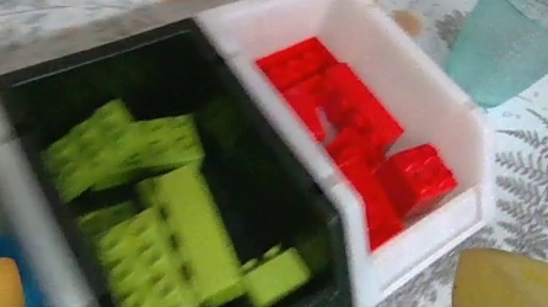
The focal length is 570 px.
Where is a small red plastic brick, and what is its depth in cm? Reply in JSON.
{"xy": [414, 176], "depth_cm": 33.8}
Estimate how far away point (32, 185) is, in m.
0.247
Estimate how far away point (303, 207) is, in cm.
28.0
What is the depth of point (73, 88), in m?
0.303
